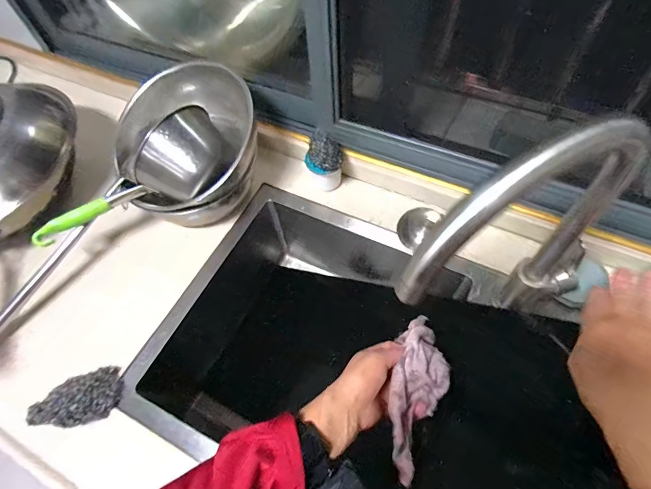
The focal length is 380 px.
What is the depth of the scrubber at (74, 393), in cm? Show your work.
Endpoints: (26, 419), (123, 385)
True size: about 13.5 cm
Size in pixels = sqrt((123 - 26)^2 + (419 - 385)^2) = 103 px
Distance = focal length * true size / size in pixels = 380 * 13.5 / 103 = 49.8 cm
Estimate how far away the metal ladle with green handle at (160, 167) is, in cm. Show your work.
Endpoints: (39, 246), (199, 106)
True size: about 30.8 cm
Size in pixels = sqrt((199 - 39)^2 + (246 - 106)^2) = 213 px
Distance = focal length * true size / size in pixels = 380 * 30.8 / 213 = 54.9 cm
